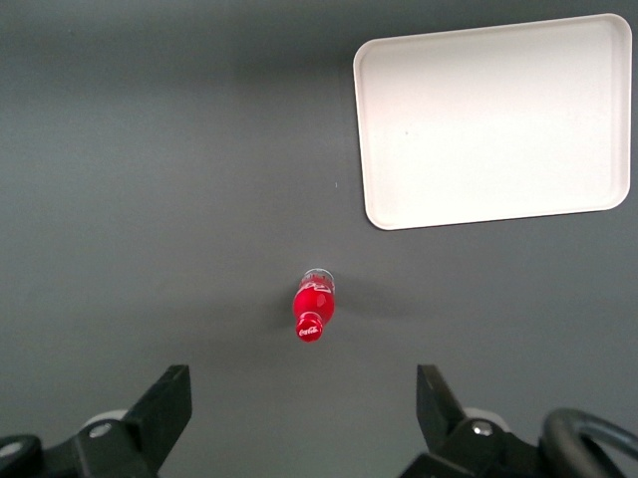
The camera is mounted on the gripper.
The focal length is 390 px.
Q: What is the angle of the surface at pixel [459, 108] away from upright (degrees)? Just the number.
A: 90
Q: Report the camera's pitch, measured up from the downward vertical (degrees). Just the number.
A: 8
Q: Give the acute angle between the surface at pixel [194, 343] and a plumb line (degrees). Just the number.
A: 90
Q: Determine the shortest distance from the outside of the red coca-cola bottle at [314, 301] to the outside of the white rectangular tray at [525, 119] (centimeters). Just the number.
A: 9.9
